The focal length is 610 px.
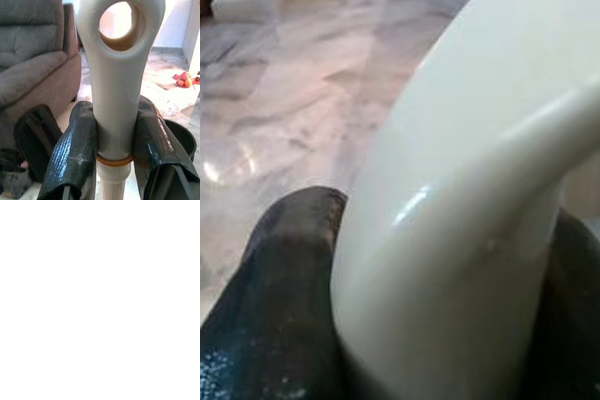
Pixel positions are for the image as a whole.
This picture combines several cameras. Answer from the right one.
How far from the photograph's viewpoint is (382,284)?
56 mm

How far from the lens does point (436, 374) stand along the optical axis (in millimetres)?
60

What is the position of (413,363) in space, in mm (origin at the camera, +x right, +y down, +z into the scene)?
(1, 15, 59)

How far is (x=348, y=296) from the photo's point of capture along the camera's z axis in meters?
0.058

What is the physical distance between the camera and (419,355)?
58 mm

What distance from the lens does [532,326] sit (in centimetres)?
6.4

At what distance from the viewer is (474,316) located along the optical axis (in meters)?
0.057

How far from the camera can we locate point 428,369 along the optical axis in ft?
0.194

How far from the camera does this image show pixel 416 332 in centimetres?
5.7

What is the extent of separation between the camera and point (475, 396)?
63mm
